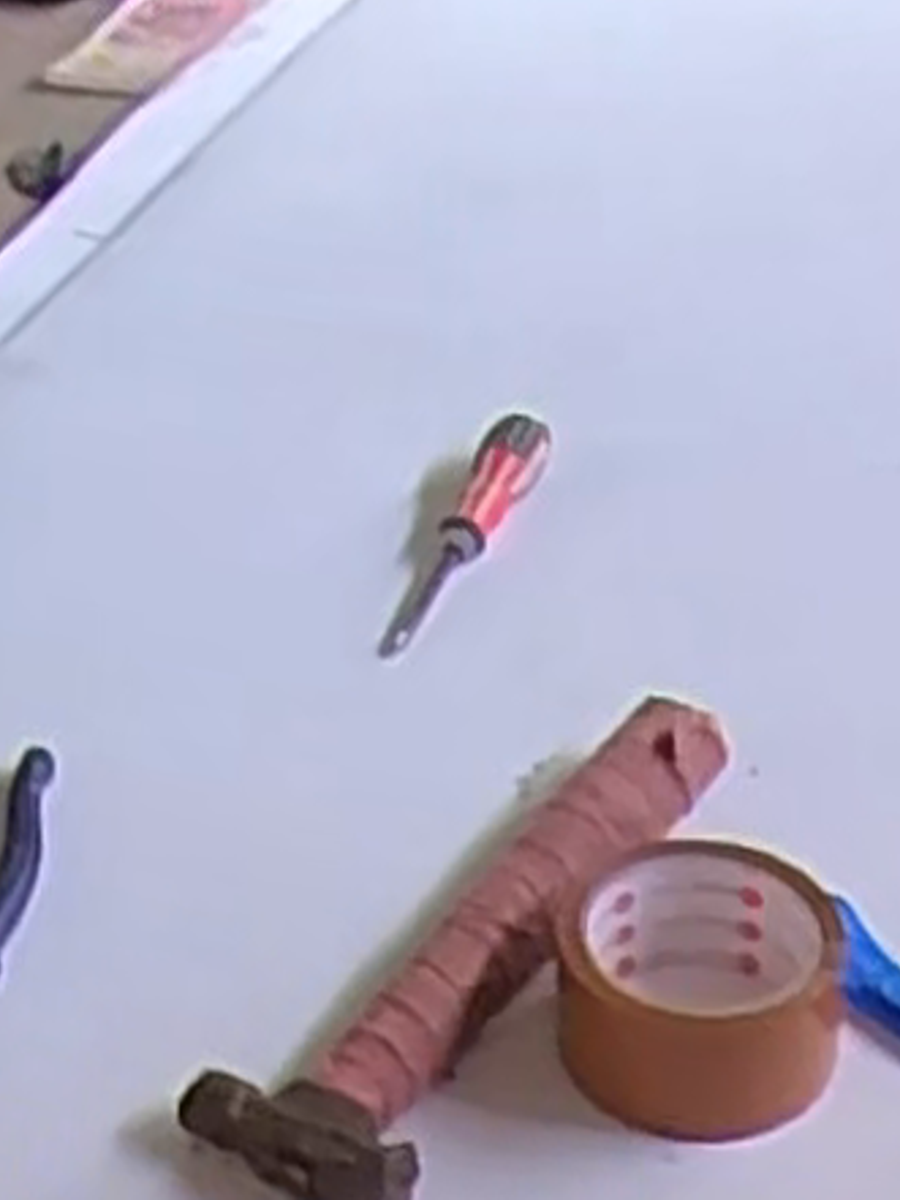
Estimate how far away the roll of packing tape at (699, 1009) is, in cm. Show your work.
Edge pixels: (699, 838), (701, 1143)
True size ≈ 10.2 cm
Size in the image = √((701 - 699)² + (1143 - 838)²) = 305 px
Focal length ≈ 2070 px
Distance from the camera = focal length × true size / size in the image = 2070 × 10.2 / 305 = 69.2 cm
